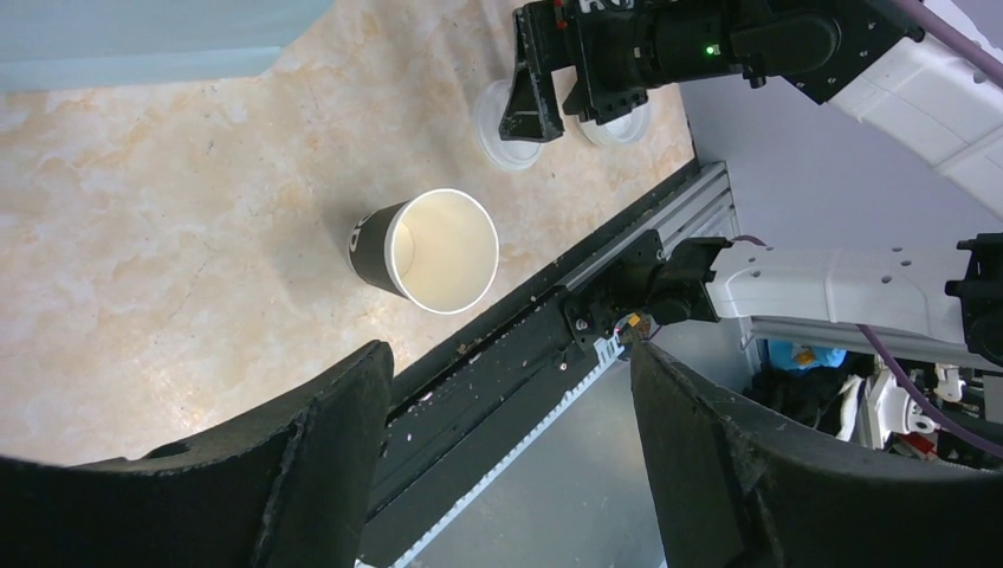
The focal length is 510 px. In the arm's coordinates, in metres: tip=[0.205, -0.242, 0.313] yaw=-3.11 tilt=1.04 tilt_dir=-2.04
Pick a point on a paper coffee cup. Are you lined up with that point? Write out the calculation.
Paper coffee cup: at (422, 245)
Spot straight below the gripper: (255, 303)
Error right in the image ≈ 0.132 m
Error up in the image ≈ 0.048 m
Image right, in the arm's axes = (cos(yaw), sin(yaw)) = (cos(-3.11), sin(-3.11)) = (-1.000, -0.032)
Image up, in the arm's axes = (-sin(yaw), cos(yaw)) = (0.032, -1.000)
Move = error right × image right + error up × image up = 0.132 × (-1.000, -0.032) + 0.048 × (0.032, -1.000) = (-0.130, -0.052) m
Target = tip + move = (0.205, -0.242) + (-0.130, -0.052) = (0.075, -0.294) m
Distance to move = √((-0.130)² + (-0.052)²) = 0.140 m
Lined up (within 0.02 m)? 0.140 ≥ 0.02, so no
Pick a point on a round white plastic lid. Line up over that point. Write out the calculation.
Round white plastic lid: at (513, 156)
Spot straight below the gripper: (255, 303)
Error right in the image ≈ 0.245 m
Error up in the image ≈ 0.145 m
Image right, in the arm's axes = (cos(yaw), sin(yaw)) = (cos(-3.11), sin(-3.11)) = (-1.000, -0.032)
Image up, in the arm's axes = (-sin(yaw), cos(yaw)) = (0.032, -1.000)
Move = error right × image right + error up × image up = 0.245 × (-1.000, -0.032) + 0.145 × (0.032, -1.000) = (-0.240, -0.153) m
Target = tip + move = (0.205, -0.242) + (-0.240, -0.153) = (-0.035, -0.395) m
Distance to move = √((-0.240)² + (-0.153)²) = 0.285 m
Already lined up (within 0.02 m)? 0.285 ≥ 0.02, so no
